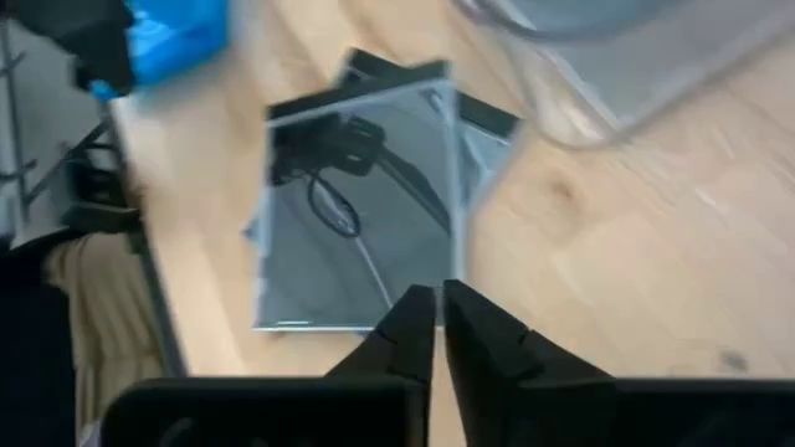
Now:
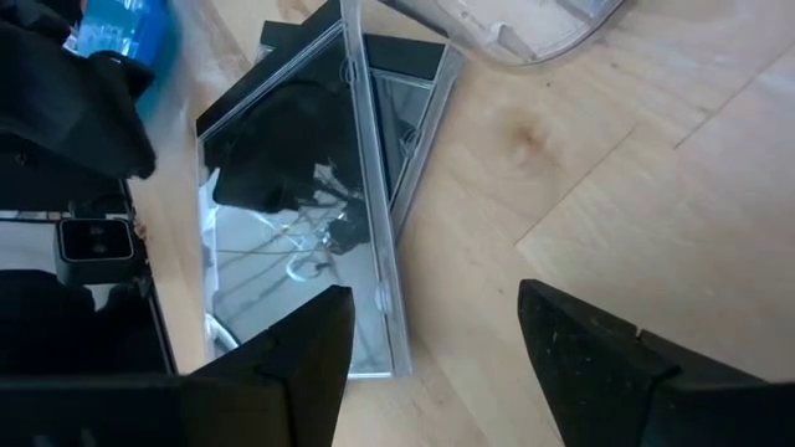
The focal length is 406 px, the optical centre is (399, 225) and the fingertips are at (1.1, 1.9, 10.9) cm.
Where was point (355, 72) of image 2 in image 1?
[449, 117]
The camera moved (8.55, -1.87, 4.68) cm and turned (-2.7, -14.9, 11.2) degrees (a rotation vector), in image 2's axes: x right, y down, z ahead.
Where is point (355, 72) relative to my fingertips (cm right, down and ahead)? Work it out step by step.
Same point in image 1: (449, 117)
Lens distortion: small
With the camera's turn undone = (449, 117) rotated by (2.7, 14.9, -11.2) degrees = (537, 70)
Disparity in x = 537 − 355 = 182 px
Pixels from centre = 537 − 399 = 138 px
Depth = (focal length × move right − pixels from centre × move ahead) ÷ disparity = (406 × 8.55 − 138 × 4.68) ÷ 182 = (3471.3 − 645.84) ÷ 182 = 2825.46 ÷ 182 = 15.5 cm
Right of the camera = (x − centre x) × depth ÷ focal length = (355 − 399) × 15.5 ÷ 406 = -1.7 cm
Down from the camera = (y − centre y) × depth ÷ focal length = (72 − 225) × 15.5 ÷ 406 = -5.8 cm
From the fingertips = (right, down, depth) − fingertips = (-1.7, -5.8, 15.5) − (1.1, 1.9, 10.9) = (-2.8, -7.7, 4.6) cm
Would the fingertips close on that exact spot? no
